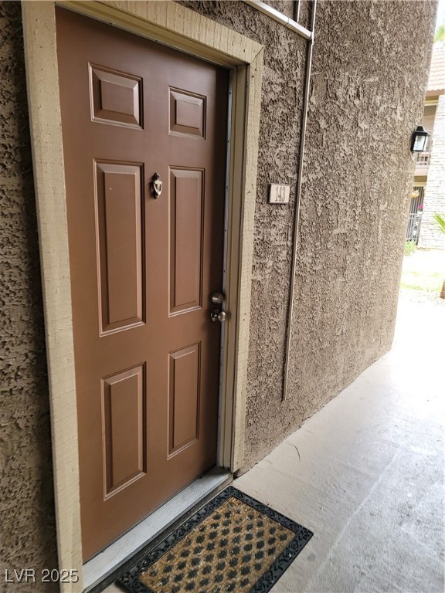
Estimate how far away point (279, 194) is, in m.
2.22
